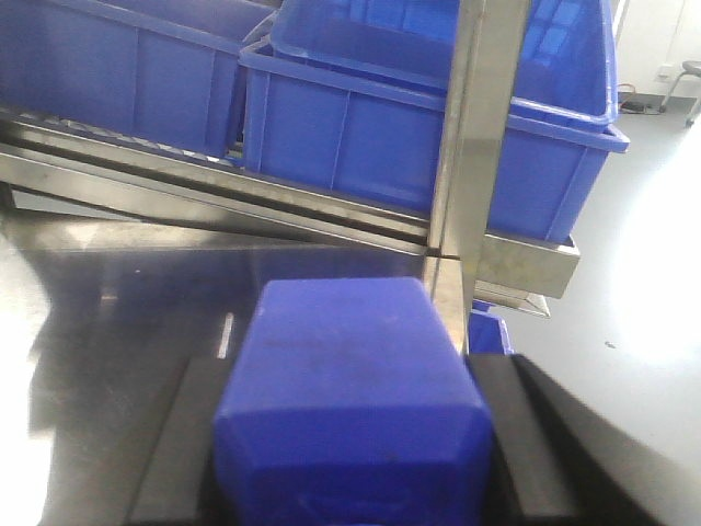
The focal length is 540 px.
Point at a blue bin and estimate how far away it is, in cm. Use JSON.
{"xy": [352, 421], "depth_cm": 7.8}
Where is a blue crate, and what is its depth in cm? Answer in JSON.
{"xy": [356, 136], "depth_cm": 71.1}
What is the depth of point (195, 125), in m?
0.77
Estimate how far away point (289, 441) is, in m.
0.08
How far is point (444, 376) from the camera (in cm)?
8.5
